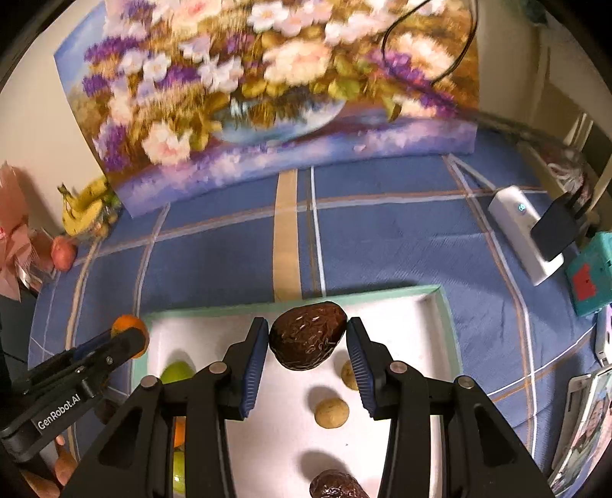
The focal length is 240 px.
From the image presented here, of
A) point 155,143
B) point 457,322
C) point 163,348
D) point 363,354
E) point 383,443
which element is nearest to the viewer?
point 363,354

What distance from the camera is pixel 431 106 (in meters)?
0.220

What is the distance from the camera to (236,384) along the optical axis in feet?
0.224

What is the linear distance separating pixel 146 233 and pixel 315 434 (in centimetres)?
36.1

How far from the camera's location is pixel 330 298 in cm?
18.4

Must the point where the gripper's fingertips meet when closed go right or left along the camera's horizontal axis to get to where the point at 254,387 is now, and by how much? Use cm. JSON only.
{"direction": "left", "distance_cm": 2.0}

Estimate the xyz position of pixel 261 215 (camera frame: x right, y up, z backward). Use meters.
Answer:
(-0.051, 0.056, -0.272)

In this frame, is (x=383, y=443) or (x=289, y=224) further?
(x=289, y=224)

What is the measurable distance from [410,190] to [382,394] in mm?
249

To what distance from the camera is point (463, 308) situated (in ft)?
0.583

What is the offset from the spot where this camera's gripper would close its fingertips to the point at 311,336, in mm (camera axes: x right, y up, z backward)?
(2, 0, 16)

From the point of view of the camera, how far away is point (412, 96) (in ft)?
0.704

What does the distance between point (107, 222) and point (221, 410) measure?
48.6cm

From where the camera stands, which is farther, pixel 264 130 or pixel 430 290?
pixel 264 130

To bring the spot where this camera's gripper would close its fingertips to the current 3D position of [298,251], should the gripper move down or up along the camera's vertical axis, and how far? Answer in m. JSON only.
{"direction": "up", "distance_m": 0.048}

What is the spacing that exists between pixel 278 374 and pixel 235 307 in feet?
0.228

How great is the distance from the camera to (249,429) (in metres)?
0.166

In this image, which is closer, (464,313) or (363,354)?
(363,354)

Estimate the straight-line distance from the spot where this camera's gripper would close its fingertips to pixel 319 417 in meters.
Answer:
0.083

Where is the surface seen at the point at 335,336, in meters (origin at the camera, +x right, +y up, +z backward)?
(0.016, -0.038, -0.117)

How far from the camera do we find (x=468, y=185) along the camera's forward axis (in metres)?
0.241

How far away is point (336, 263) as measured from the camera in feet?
0.721

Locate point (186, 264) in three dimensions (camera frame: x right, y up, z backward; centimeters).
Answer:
(-14.5, -0.2, -26.2)

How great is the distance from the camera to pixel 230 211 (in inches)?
11.41

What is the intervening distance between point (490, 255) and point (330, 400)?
0.708 feet

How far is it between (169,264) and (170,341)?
0.336ft

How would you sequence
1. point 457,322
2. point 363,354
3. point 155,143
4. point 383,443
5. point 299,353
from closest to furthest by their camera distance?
point 363,354 < point 299,353 < point 383,443 < point 457,322 < point 155,143
